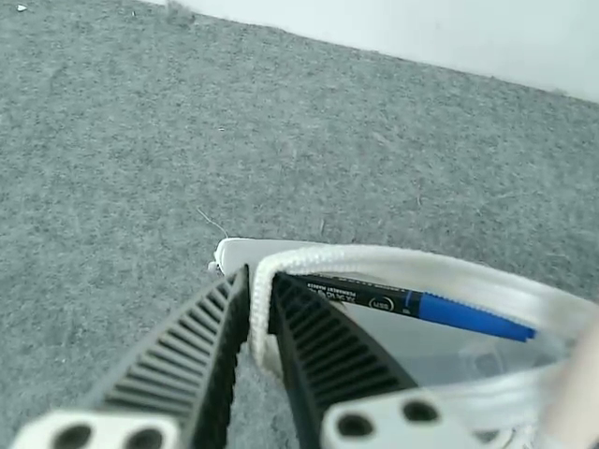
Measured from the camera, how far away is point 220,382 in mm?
94

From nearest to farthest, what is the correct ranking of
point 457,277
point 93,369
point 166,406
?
point 166,406 → point 457,277 → point 93,369

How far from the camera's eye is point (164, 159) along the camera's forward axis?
338 mm

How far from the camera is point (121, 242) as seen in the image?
301mm

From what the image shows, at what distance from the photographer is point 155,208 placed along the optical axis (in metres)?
0.316

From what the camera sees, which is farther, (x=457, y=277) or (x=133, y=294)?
(x=133, y=294)

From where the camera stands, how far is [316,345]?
0.320ft

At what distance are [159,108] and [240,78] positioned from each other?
0.078 meters

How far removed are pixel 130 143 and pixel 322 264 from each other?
0.263m

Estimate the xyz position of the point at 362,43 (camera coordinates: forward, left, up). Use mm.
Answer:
(424, -65, 186)

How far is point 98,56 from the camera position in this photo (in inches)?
15.17

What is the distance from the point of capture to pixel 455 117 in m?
0.378

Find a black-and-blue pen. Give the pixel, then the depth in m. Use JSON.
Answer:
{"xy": [403, 302], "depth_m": 0.149}

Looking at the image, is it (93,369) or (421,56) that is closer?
(93,369)

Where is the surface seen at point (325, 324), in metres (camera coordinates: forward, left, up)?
(0.105, -0.007, -0.024)

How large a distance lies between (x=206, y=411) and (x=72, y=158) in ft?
1.011

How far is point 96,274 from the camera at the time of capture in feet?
0.945

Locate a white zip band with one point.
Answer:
(440, 281)

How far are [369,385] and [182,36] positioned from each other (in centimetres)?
41.0
